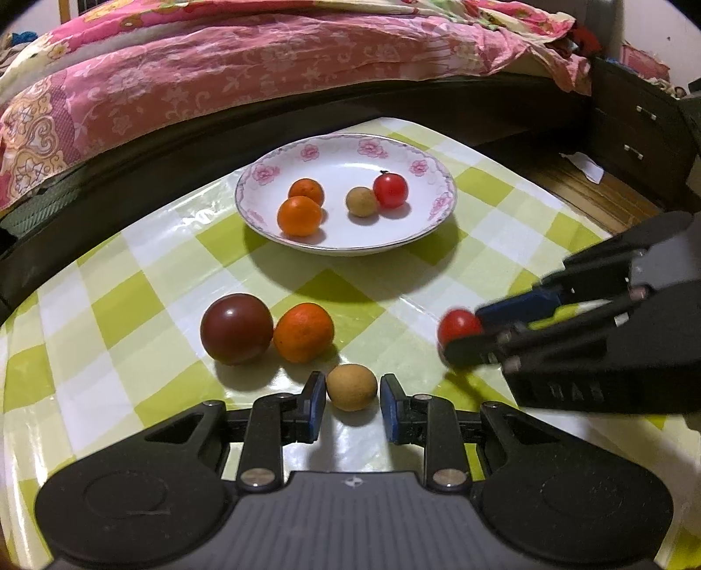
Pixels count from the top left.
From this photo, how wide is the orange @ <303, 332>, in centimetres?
3.4 centimetres

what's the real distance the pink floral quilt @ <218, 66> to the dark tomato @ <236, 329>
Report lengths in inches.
10.6 inches

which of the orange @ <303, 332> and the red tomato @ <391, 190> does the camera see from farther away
the red tomato

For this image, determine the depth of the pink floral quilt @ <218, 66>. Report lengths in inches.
9.4 inches

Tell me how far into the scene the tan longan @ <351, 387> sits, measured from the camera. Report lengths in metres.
0.149 metres

